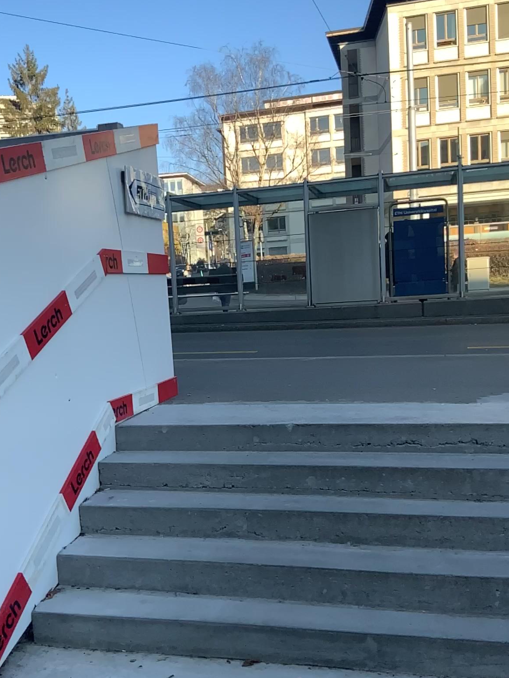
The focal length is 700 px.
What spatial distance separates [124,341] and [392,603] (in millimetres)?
2544

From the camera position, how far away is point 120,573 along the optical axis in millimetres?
3431

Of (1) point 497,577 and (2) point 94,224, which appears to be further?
(2) point 94,224

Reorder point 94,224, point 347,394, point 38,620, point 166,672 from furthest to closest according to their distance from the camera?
point 347,394 > point 94,224 > point 38,620 > point 166,672

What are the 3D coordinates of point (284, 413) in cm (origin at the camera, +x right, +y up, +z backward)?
(18, -46, -428)

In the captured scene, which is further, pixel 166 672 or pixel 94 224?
pixel 94 224

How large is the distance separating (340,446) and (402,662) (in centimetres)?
134

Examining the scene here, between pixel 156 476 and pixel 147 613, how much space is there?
91cm

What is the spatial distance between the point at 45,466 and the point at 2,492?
1.37ft

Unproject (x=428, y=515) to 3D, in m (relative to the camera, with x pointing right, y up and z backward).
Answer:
(0.85, -0.86, -3.40)

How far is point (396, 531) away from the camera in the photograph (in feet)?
11.2

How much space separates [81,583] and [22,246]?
5.57ft

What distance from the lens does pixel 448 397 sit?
14.2 ft

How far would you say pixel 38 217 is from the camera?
142 inches

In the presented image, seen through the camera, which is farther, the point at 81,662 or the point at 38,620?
the point at 38,620

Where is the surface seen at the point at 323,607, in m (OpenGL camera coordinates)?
(0.31, -1.22, -3.13)

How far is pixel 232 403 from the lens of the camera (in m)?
4.59

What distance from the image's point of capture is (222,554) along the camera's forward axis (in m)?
3.42

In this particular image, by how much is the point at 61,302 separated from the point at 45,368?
42 cm

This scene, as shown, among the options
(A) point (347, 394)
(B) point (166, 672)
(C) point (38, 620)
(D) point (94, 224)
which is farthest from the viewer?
(A) point (347, 394)

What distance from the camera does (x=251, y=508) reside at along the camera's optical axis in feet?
11.9

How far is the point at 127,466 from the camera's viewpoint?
13.1 feet

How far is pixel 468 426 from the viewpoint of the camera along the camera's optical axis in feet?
12.8
